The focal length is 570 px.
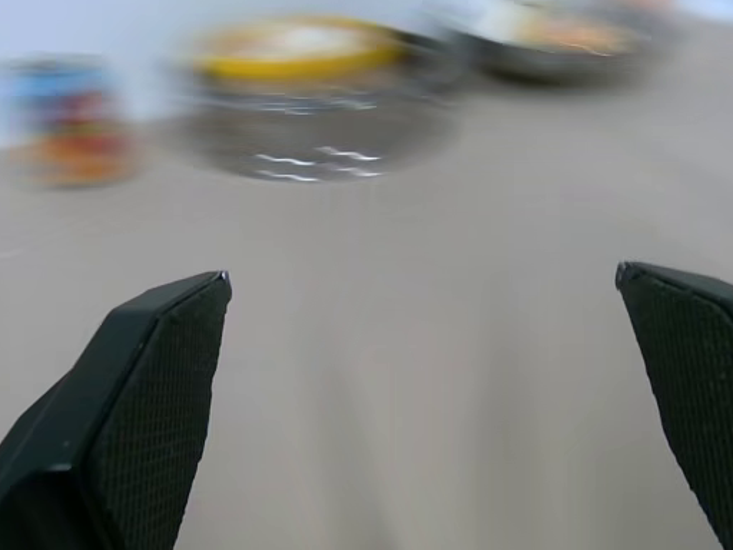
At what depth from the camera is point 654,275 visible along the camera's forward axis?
9.2 cm

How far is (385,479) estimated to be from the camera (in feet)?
0.650

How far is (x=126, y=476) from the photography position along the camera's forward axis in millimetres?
64

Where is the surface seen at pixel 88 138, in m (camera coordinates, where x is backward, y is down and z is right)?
(-0.389, -0.095, -0.193)

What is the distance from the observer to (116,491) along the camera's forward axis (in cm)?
6.2

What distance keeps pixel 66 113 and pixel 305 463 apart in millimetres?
309

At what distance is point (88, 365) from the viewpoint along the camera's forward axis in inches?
2.65

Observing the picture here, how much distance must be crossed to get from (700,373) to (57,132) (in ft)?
1.351

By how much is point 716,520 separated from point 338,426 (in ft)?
0.514

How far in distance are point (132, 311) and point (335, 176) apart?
0.339 m

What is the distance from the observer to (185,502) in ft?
0.261

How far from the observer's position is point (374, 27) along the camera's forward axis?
1.609 feet

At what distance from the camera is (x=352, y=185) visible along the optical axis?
15.63 inches

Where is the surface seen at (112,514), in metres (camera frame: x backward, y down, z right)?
(-0.061, 0.026, -0.027)

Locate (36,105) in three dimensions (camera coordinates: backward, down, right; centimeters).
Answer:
(-37.3, -11.4, -22.0)

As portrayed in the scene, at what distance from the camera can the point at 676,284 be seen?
0.281 feet

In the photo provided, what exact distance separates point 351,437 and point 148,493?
0.150m
